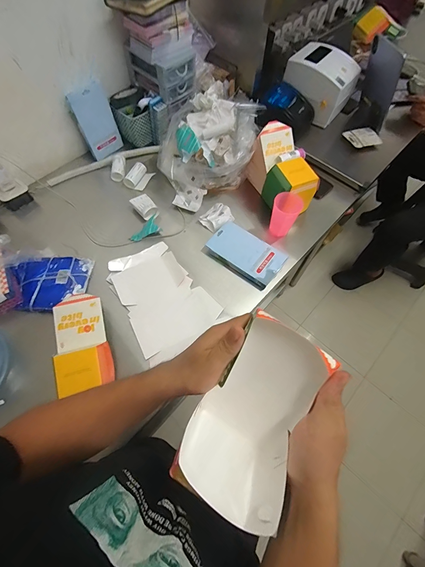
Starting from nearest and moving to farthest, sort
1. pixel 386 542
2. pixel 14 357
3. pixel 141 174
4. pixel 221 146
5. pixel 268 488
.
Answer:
pixel 268 488, pixel 14 357, pixel 221 146, pixel 141 174, pixel 386 542

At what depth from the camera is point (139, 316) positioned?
2.312 ft

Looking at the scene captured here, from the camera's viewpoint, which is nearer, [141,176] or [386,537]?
[141,176]

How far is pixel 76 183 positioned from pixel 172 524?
3.095 feet

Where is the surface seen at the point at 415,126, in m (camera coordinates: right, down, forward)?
(0.808, -0.627, 1.111)

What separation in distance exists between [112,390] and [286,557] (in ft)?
0.82

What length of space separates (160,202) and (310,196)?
0.46 m

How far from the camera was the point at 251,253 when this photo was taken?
77.2cm

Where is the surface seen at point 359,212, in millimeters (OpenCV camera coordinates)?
(976, -473, 1849)

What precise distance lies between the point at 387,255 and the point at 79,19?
159.6cm

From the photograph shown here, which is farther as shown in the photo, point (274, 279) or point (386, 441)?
point (386, 441)

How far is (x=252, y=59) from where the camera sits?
3.057 ft

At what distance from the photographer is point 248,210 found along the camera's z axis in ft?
2.96

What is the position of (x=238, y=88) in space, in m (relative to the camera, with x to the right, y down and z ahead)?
(0.091, -0.693, 0.994)

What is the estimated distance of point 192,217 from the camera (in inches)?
34.18

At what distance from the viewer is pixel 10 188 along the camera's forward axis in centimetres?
81.0

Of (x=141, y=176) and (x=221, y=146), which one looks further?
(x=141, y=176)

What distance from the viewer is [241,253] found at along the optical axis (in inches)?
30.57

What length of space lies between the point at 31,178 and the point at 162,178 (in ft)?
1.39

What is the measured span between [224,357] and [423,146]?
5.953 ft

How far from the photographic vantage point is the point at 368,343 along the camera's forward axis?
149.0 cm

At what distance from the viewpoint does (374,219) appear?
1790 mm

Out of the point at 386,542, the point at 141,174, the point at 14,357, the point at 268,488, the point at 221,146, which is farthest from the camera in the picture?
the point at 386,542
